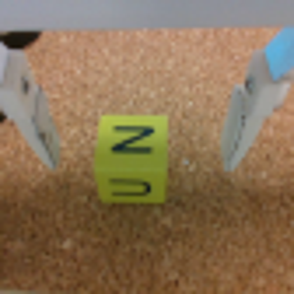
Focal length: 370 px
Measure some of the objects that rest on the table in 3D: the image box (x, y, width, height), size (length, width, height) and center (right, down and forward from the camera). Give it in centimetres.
1. yellow cube: [94, 116, 74, 87]; [3.5, 3.4, 3.4]; [-0.7, 0.8, 19.2] cm

